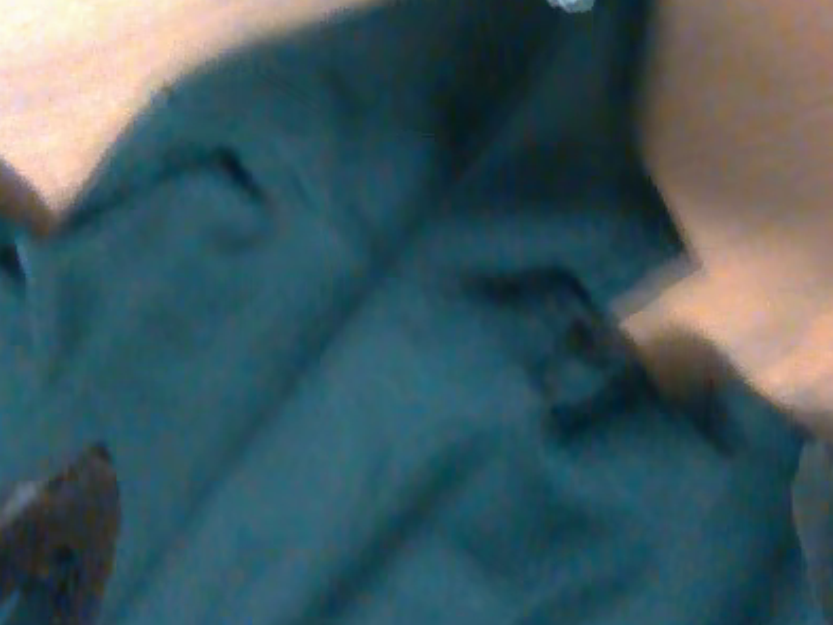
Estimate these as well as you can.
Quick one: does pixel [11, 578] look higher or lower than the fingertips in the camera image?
Pixel [11, 578] is lower in the camera image.
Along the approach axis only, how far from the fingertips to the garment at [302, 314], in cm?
14.0 cm.
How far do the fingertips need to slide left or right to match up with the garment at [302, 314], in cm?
5.3 cm to the left, approximately.
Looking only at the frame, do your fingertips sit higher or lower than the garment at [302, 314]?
In the frame, the fingertips appear lower than the garment at [302, 314].
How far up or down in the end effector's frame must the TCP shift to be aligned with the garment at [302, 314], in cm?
Go 5.1 cm down.
